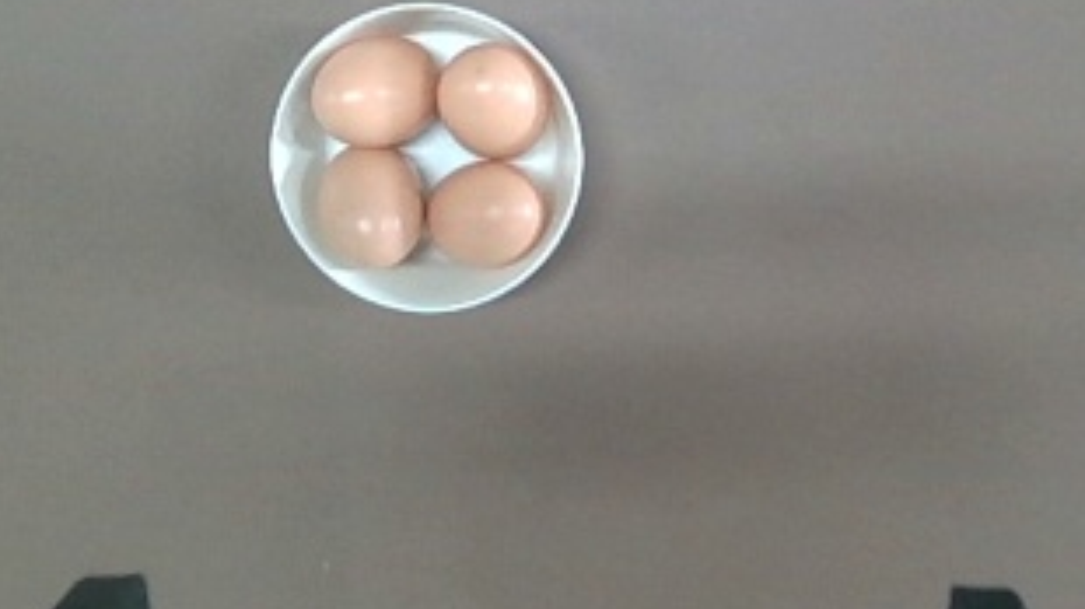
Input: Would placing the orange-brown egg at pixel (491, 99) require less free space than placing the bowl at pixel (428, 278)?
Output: yes
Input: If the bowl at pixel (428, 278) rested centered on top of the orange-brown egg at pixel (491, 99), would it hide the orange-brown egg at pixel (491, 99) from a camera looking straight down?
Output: yes
